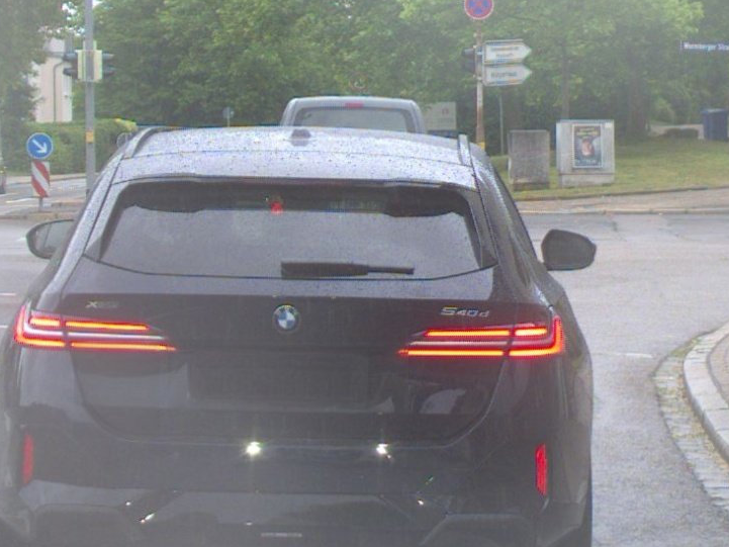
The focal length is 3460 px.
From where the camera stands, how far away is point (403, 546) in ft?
32.5

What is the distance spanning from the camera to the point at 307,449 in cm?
988

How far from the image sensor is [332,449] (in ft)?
32.6

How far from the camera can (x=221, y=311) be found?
32.5 ft

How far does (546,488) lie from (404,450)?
1.38 feet

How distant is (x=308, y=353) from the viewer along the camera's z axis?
32.6ft

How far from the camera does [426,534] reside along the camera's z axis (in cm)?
992

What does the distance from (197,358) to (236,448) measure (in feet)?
0.93

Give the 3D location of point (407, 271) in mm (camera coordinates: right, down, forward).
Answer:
(126, -7, 10014)

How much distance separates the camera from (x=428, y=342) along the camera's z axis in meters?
9.95

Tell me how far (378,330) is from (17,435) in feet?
3.53

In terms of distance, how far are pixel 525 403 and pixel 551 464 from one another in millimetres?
187

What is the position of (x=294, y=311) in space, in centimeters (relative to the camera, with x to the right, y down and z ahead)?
(-20, 11, 989)

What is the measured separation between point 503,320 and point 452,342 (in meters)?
0.16

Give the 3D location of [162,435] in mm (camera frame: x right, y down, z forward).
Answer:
(-579, 460, 9937)

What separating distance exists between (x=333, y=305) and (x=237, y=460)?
52 cm

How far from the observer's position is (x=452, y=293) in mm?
9942

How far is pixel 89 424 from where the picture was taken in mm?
9991
